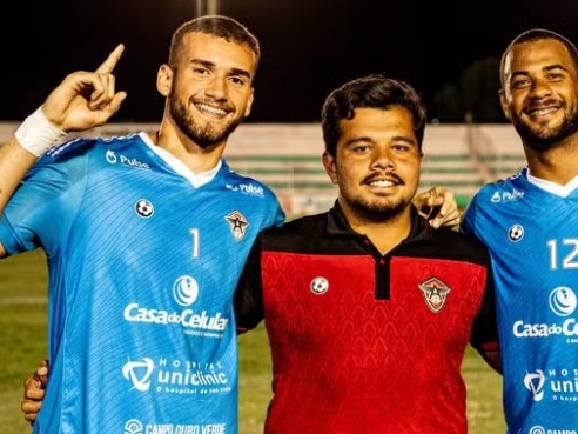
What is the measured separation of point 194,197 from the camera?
10.3ft

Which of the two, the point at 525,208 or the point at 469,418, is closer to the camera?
the point at 525,208

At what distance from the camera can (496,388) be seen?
8.72 meters

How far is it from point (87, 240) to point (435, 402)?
1.14 m

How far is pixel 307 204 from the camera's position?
97.5 feet

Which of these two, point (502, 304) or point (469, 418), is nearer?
point (502, 304)

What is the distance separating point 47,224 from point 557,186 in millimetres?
1651

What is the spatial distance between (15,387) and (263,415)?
2523 millimetres

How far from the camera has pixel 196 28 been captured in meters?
3.30

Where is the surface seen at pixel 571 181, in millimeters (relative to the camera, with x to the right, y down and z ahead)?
(950, -119, 3280)

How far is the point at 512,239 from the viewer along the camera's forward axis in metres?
3.23

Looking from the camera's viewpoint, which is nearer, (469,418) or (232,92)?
(232,92)

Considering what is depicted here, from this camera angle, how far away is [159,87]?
3.38m

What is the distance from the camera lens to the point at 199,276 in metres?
3.00

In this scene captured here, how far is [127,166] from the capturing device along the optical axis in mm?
3144

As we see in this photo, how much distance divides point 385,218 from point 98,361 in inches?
37.4

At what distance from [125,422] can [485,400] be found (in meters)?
5.81

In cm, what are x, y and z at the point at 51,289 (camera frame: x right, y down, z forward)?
(-74, 23, 317)

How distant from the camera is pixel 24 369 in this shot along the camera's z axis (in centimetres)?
973

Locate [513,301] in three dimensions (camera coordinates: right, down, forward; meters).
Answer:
(0.72, 0.27, 3.15)

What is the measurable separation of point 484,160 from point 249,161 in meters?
9.54
